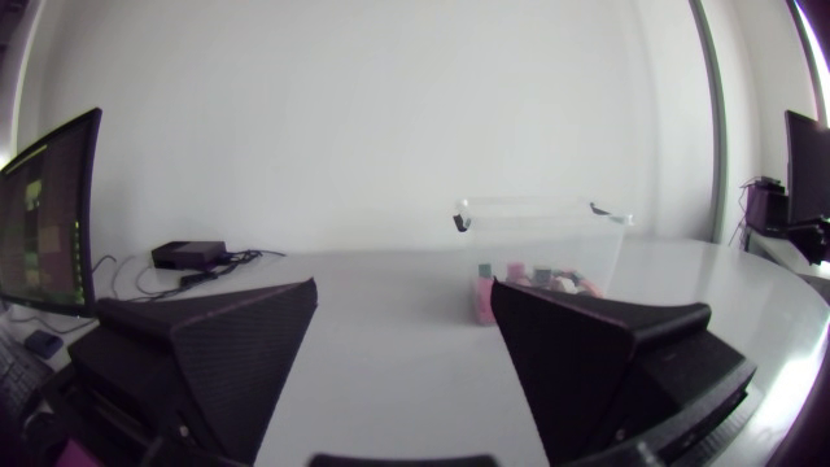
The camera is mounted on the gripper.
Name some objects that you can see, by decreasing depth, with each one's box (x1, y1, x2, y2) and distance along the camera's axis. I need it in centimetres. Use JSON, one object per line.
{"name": "black power adapter box", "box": [152, 241, 227, 271], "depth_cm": 65.0}
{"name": "pink block", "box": [476, 278, 495, 324], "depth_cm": 42.2}
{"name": "pink block", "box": [506, 262, 525, 283], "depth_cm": 40.0}
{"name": "clear plastic storage box", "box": [454, 198, 633, 324], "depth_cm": 37.7}

